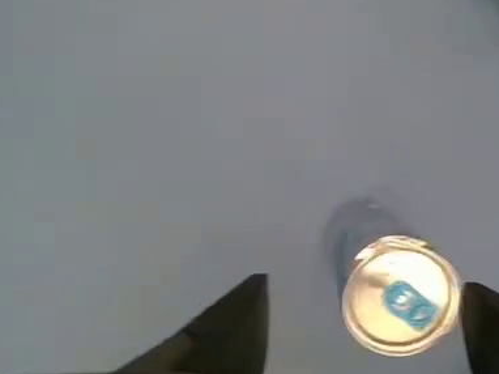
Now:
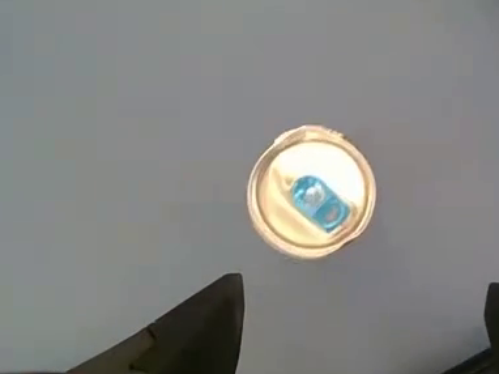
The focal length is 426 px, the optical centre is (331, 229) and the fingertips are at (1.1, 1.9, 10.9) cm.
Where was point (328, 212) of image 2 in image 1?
[418, 313]
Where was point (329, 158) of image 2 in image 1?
[416, 265]
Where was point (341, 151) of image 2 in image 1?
[425, 257]
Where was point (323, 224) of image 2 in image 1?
[414, 323]
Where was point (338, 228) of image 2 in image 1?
[428, 325]
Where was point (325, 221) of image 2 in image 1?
[417, 320]
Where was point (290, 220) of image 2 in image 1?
[383, 322]
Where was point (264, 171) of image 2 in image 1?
[355, 282]
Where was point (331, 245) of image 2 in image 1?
[421, 339]
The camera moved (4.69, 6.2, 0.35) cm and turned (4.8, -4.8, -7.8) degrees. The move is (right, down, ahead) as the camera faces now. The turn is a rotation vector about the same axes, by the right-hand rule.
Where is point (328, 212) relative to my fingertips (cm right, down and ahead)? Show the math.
Same point in image 1: (418, 313)
Lens distortion: small
With the camera's turn undone = (418, 313) rotated by (-4.8, 4.8, 7.8) degrees = (443, 367)
Parallax in y = 367 - 212 = 155 px
Pixels from centre = 367 - 229 = 138 px
Depth = (focal length * move down - pixels from centre * move ahead) / parallax = (426 * 6.2 - 138 * 0.35) / 155 = (2641.2 - 48.3) / 155 = 2592.9 / 155 = 16.7 cm
Right of the camera = (x - centre x) * depth / focal length = (328 - 331) * 16.7 / 426 = -0.1 cm
Down from the camera = (y - centre y) * depth / focal length = (212 - 229) * 16.7 / 426 = -0.7 cm
From the fingertips = (right, down, depth) - fingertips = (-0.1, -0.7, 16.7) - (1.1, 1.9, 10.9) = (-1.2, -2.6, 5.8) cm
Would closing now pinch that exact spot? no
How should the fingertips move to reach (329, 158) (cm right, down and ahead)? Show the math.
Same point in image 1: (416, 265)
Lens distortion: small
With the camera's turn undone = (416, 265) rotated by (-4.8, 4.8, 7.8) degrees = (447, 316)
Parallax in y = 316 - 158 = 158 px
Pixels from centre = 316 - 229 = 87 px
Depth = (focal length * move down - pixels from centre * move ahead) / parallax = (426 * 6.2 - 87 * 0.35) / 158 = (2641.2 - 30.45) / 158 = 2610.75 / 158 = 16.5 cm
Right of the camera = (x - centre x) * depth / focal length = (329 - 331) * 16.5 / 426 = -0.1 cm
Down from the camera = (y - centre y) * depth / focal length = (158 - 229) * 16.5 / 426 = -2.8 cm
From the fingertips = (right, down, depth) - fingertips = (-0.1, -2.8, 16.5) - (1.1, 1.9, 10.9) = (-1.2, -4.7, 5.6) cm
Would closing now pinch that exact spot? no
